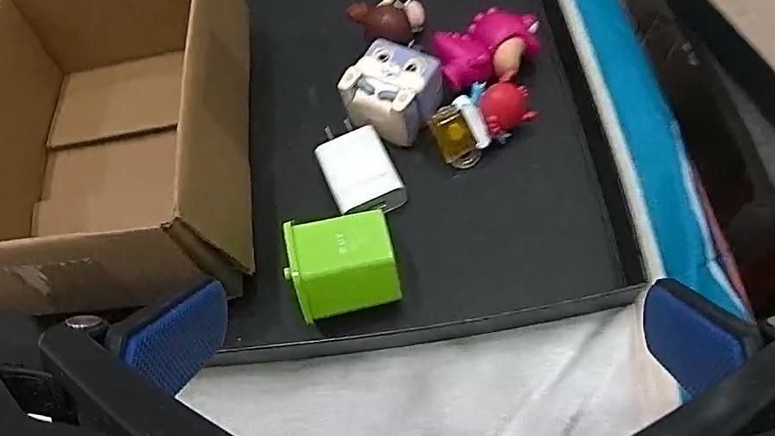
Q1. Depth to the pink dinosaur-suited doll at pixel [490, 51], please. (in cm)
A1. 38.3 centimetres.

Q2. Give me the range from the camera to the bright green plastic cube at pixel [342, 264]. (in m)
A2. 0.295 metres.

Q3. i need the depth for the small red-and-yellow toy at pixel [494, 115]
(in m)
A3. 0.366 metres.

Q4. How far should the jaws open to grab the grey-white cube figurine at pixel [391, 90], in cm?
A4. 5.6 centimetres.

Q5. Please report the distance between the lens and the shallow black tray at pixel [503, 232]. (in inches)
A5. 13.9 inches.

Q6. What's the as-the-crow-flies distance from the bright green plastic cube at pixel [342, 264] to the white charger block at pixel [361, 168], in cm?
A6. 7.4 centimetres.

